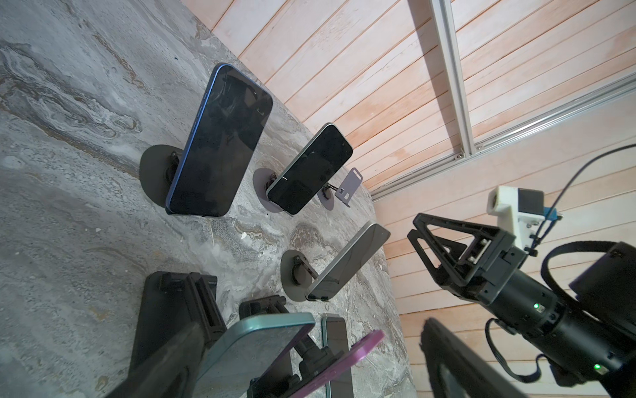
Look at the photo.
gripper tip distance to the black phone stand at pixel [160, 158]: 262 mm
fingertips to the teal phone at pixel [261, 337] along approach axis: 21 mm
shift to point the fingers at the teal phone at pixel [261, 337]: 30 mm to the left, 36 mm down
